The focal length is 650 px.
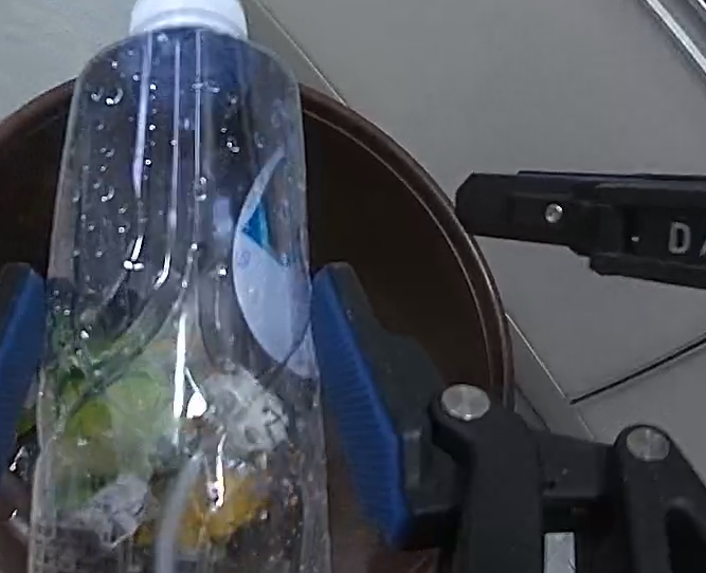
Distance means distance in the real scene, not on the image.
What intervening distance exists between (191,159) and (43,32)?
591 mm

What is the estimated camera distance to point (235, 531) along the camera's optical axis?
96 mm

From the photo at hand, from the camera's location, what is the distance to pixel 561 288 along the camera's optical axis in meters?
0.56

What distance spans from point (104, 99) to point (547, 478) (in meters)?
0.10

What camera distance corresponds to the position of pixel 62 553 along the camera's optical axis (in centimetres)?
9.2

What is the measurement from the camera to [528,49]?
1.521 ft

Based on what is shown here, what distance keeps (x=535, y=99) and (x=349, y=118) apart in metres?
0.23

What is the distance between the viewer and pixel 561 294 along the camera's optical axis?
22.04 inches

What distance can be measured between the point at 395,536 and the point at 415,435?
14 millimetres

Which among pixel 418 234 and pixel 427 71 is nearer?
pixel 418 234

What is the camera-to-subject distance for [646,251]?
11.7cm

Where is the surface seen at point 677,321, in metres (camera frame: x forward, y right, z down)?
(0.497, 0.273, 0.045)

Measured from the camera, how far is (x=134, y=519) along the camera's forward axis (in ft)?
0.31

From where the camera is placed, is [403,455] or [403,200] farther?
[403,200]

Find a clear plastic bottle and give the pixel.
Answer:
(176, 299)

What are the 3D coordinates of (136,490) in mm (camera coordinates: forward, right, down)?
(97, -32, 34)

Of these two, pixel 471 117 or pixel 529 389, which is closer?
pixel 471 117

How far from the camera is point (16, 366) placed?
9.0cm
